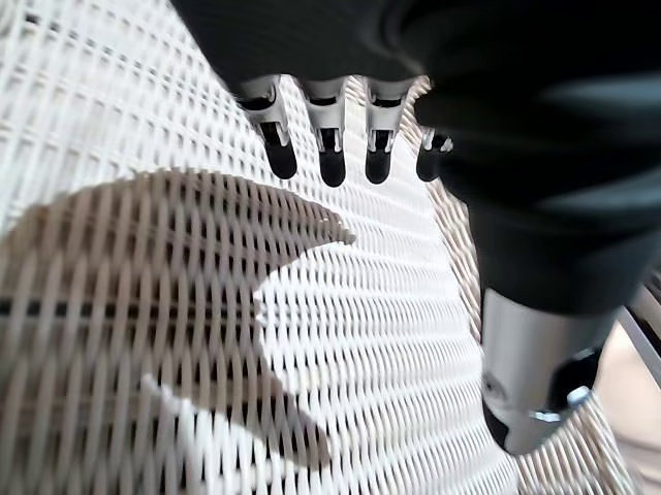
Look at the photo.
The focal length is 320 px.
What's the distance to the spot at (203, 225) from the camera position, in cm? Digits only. 14.3
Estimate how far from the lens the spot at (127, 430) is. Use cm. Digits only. 10.0
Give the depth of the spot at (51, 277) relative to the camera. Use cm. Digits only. 10.1
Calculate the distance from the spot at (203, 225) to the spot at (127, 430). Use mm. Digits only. 82
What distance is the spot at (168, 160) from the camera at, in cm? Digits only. 14.3
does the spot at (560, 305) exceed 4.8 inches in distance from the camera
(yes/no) No
